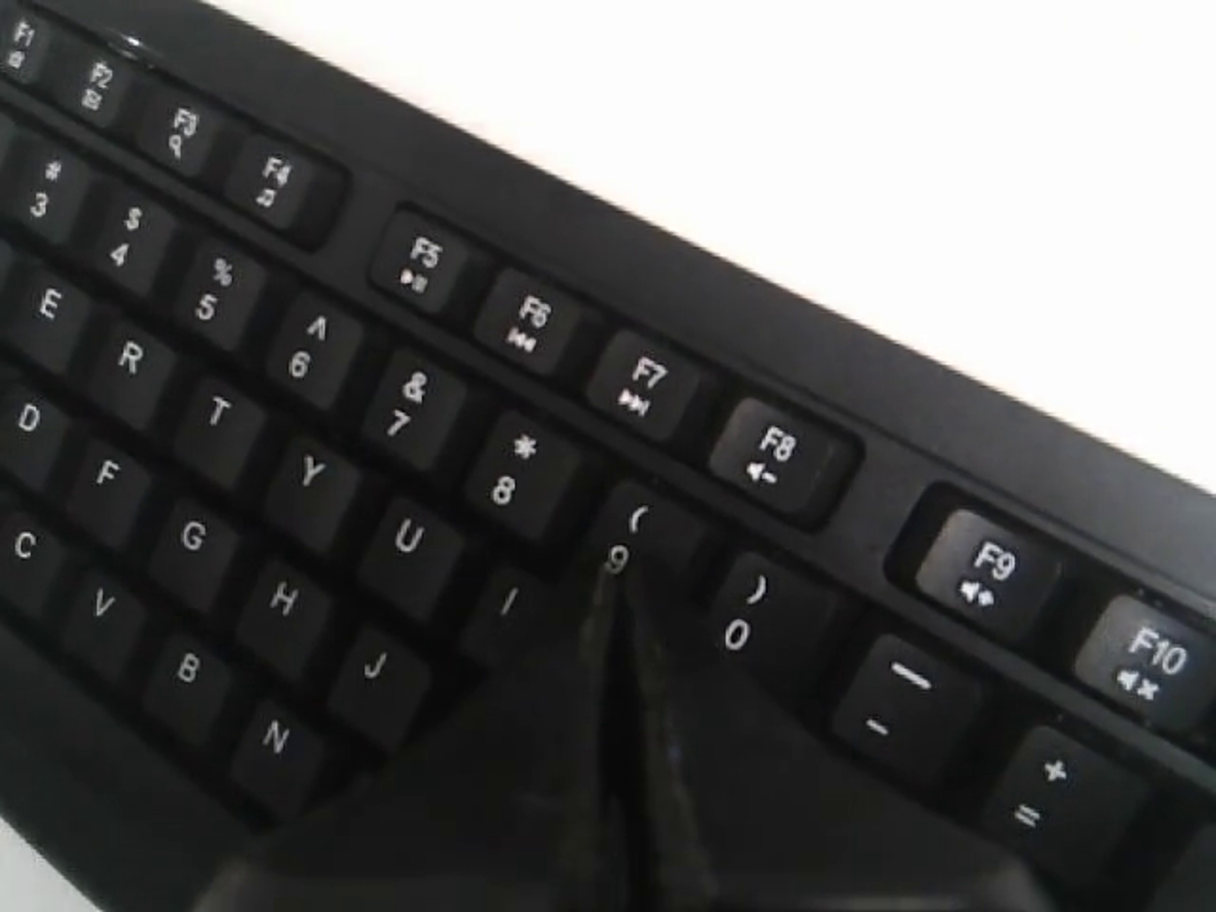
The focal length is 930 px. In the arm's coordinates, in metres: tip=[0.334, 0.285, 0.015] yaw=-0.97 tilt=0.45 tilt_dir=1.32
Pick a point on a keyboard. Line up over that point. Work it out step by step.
Keyboard: at (344, 375)
Spot straight below the gripper: (633, 666)
Gap right in the image ≈ -0.047 m
Gap up in the image ≈ 0.039 m
Image right, in the arm's axes = (cos(yaw), sin(yaw)) = (cos(-0.97), sin(-0.97)) = (0.565, -0.825)
Image up, in the arm's axes = (-sin(yaw), cos(yaw)) = (0.825, 0.565)
Move = gap right × image right + gap up × image up = -0.047 × (0.565, -0.825) + 0.039 × (0.825, 0.565) = (0.006, 0.061) m
New position = tip + move = (0.334, 0.285) + (0.006, 0.061) = (0.340, 0.346) m
Distance to move = √(0.006² + 0.061²) = 0.061 m
Lined up already (within 0.02 m)? 0.061 ≥ 0.02, so no
